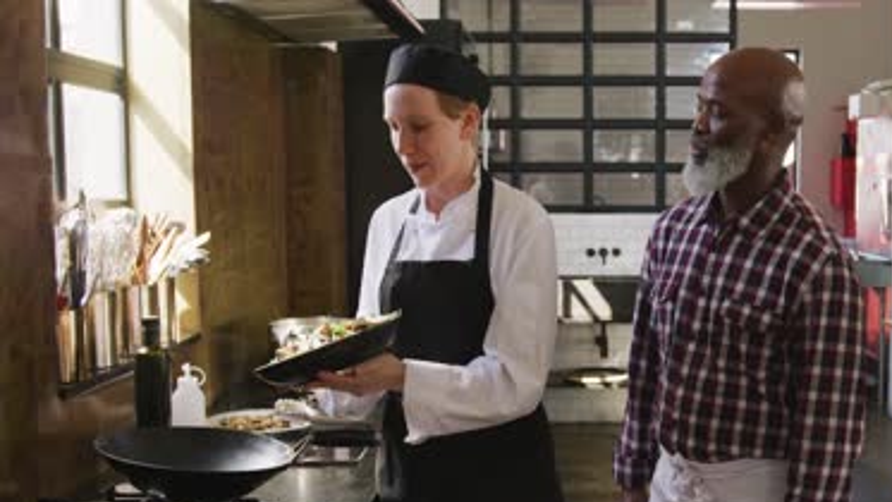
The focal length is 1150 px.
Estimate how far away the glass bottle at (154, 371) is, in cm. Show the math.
Opposite edges: (153, 315), (152, 427)
Actual span ≈ 23.2 cm
Span in pixels = sqrt((153 - 152)^2 + (427 - 315)^2) = 112 px
Distance from the camera = focal length * actual span / span in pixels = 1150 * 23.2 / 112 = 238.2 cm
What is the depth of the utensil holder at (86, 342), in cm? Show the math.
Opposite edges: (84, 305), (86, 381)
Actual span ≈ 15.8 cm
Span in pixels = sqrt((86 - 84)^2 + (381 - 305)^2) = 76 px
Distance from the camera = focal length * actual span / span in pixels = 1150 * 15.8 / 76 = 239.1 cm
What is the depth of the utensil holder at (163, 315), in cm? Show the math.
Opposite edges: (165, 278), (168, 348)
Actual span ≈ 17.9 cm
Span in pixels = sqrt((168 - 165)^2 + (348 - 278)^2) = 70 px
Distance from the camera = focal length * actual span / span in pixels = 1150 * 17.9 / 70 = 294.1 cm
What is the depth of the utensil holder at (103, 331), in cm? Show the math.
Opposite edges: (102, 292), (105, 370)
Actual span ≈ 16.9 cm
Span in pixels = sqrt((105 - 102)^2 + (370 - 292)^2) = 78 px
Distance from the camera = focal length * actual span / span in pixels = 1150 * 16.9 / 78 = 249.2 cm
